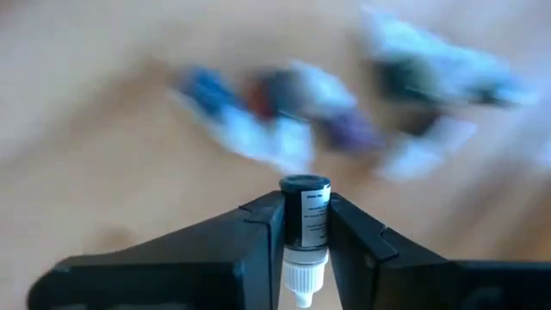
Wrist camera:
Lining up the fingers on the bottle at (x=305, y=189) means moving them 0.3 cm to the left and 1.5 cm up.
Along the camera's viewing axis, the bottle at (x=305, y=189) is 8.7 cm out.
